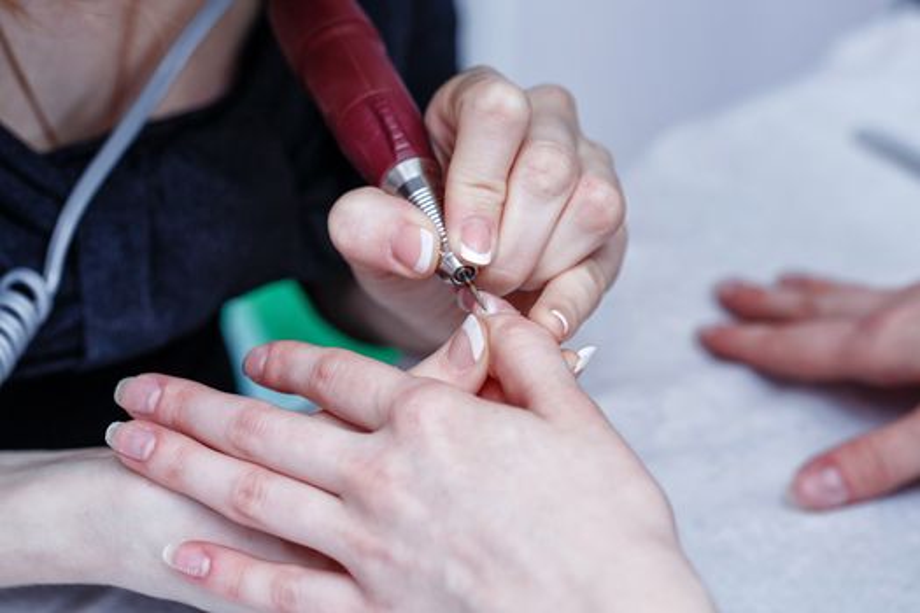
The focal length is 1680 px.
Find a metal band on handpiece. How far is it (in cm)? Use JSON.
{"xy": [430, 204], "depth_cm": 56.8}
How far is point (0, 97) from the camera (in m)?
0.631
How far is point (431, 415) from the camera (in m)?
0.516
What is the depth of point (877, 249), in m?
0.812
